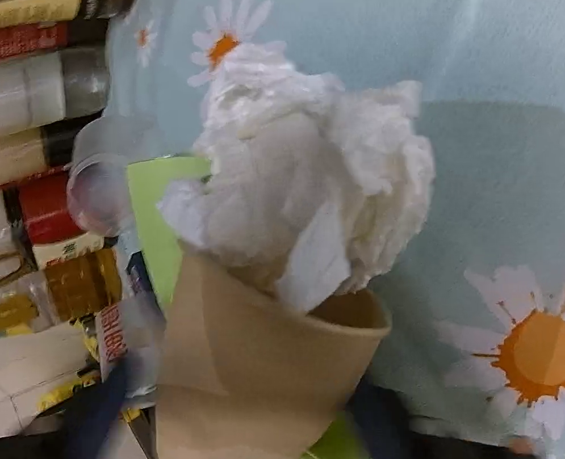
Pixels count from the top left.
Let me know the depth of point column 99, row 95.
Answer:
25.4 centimeters
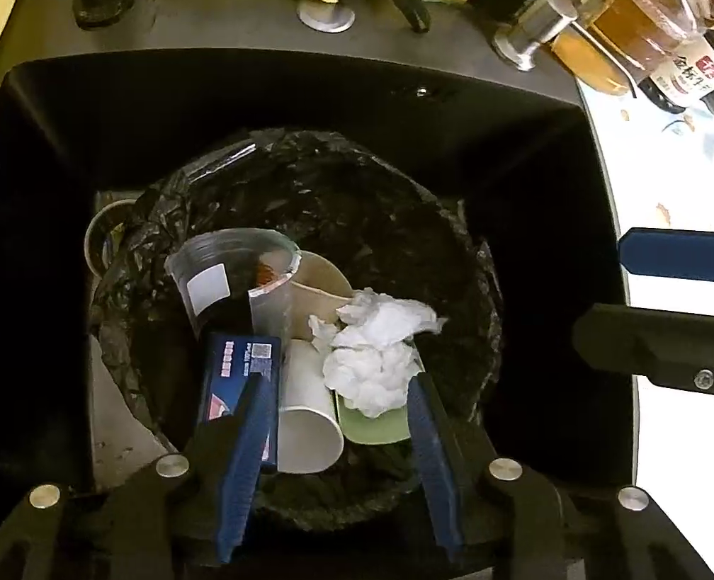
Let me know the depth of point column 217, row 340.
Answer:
27.4 centimeters
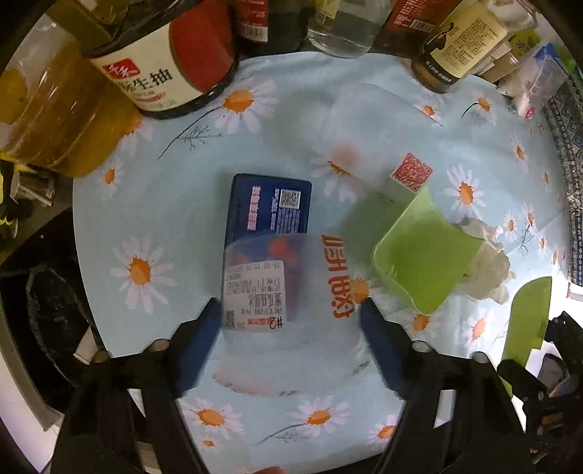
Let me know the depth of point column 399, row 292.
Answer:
13.8 centimeters
